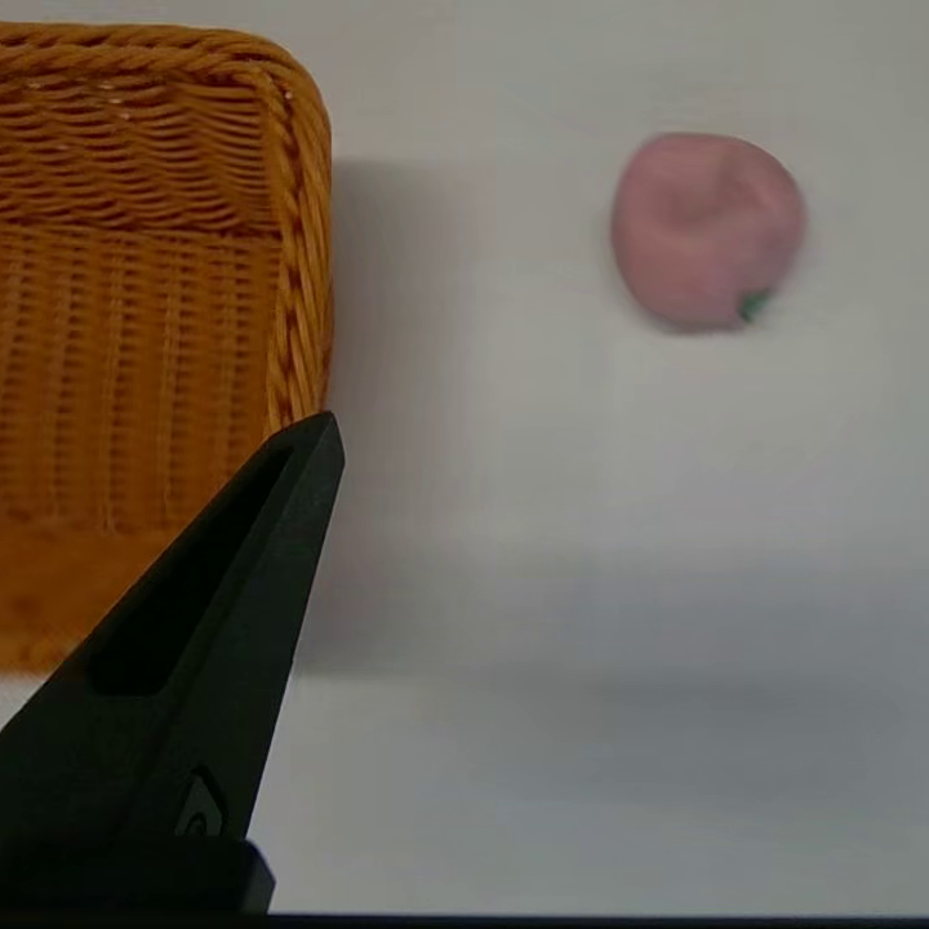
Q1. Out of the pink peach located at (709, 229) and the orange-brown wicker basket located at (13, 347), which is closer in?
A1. the pink peach

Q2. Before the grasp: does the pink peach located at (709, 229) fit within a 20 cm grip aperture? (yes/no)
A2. yes

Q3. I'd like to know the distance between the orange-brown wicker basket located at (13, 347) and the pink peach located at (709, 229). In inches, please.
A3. 10.8 in

